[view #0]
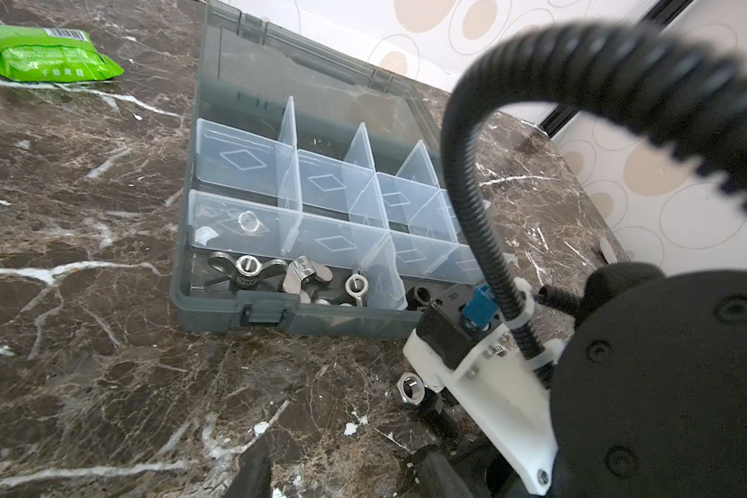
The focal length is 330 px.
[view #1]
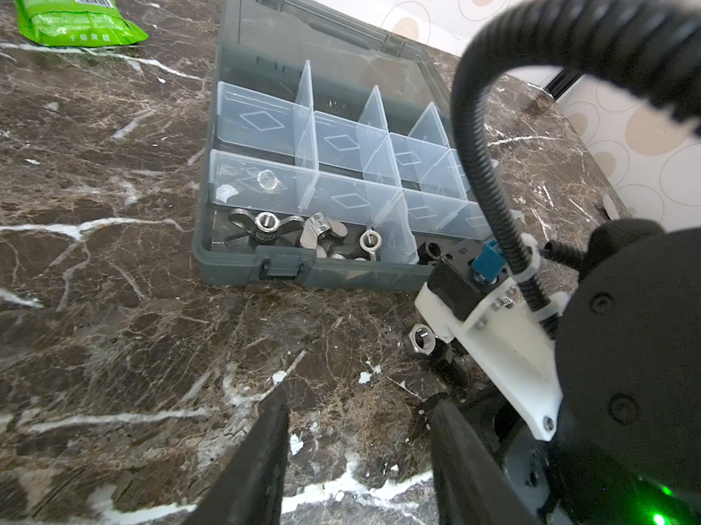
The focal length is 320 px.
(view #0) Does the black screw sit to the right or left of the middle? Right.
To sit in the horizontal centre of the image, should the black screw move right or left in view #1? Left.
